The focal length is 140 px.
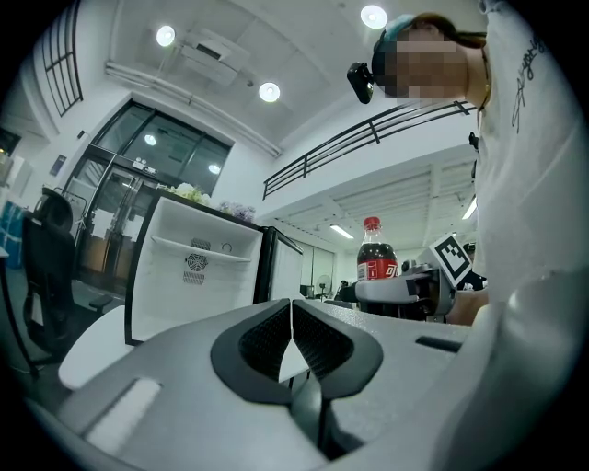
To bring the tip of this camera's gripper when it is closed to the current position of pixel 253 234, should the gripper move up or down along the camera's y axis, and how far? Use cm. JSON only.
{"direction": "up", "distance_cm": 5.4}

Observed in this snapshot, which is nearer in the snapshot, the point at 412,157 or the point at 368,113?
the point at 412,157

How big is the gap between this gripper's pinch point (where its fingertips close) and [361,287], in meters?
0.08

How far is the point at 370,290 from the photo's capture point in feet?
0.47

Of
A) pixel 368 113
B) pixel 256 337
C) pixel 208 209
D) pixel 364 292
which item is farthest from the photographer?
pixel 368 113

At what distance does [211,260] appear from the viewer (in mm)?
564

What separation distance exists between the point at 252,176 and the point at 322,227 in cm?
251.4

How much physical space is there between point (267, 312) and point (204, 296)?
0.61 metres

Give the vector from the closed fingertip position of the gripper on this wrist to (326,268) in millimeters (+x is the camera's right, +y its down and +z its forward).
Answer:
(1345, 1407, 5693)

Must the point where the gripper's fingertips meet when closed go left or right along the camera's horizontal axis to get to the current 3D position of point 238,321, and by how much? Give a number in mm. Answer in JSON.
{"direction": "left", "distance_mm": 42}

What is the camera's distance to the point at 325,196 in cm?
236.2

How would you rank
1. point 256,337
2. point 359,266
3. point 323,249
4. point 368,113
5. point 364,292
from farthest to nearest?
1. point 323,249
2. point 368,113
3. point 359,266
4. point 364,292
5. point 256,337

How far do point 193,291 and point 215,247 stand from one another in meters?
0.22

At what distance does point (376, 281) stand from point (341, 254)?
6.47m

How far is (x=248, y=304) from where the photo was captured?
1.548 feet

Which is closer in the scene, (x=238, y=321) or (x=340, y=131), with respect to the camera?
(x=238, y=321)

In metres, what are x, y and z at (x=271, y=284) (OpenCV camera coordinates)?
(-0.087, 0.186, 0.490)

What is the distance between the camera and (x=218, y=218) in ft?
1.43

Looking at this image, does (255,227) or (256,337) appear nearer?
(256,337)

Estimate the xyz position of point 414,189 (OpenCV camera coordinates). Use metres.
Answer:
(2.146, -0.814, 1.971)

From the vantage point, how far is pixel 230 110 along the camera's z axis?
2.92 m

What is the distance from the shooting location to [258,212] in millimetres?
3608

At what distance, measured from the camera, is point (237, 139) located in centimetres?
345.1

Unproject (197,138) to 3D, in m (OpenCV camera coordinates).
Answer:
(-2.737, -2.704, 2.968)

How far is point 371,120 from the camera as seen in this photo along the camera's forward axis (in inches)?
73.80

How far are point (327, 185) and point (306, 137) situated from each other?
7.384 feet

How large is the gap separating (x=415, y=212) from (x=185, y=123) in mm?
6487
